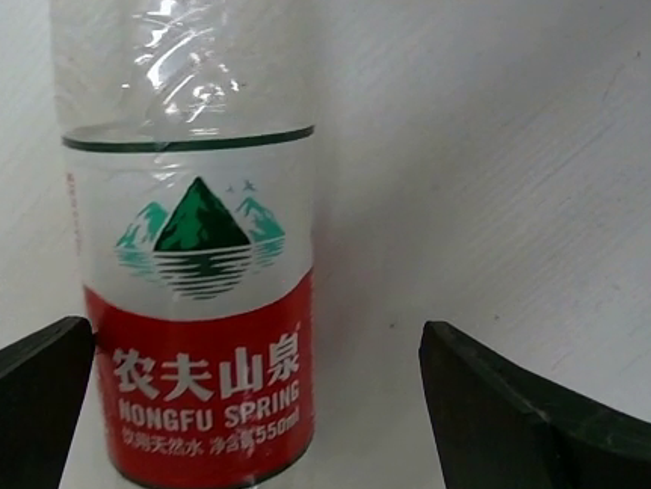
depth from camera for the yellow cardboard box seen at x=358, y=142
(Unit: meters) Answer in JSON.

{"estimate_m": null}

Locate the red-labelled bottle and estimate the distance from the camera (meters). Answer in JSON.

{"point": [198, 349], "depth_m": 0.134}

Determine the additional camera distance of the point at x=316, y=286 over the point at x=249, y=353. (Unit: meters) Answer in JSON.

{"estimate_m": 0.060}

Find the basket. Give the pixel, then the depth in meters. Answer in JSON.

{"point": null, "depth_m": null}

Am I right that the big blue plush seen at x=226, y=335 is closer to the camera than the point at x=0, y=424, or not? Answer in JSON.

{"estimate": null}

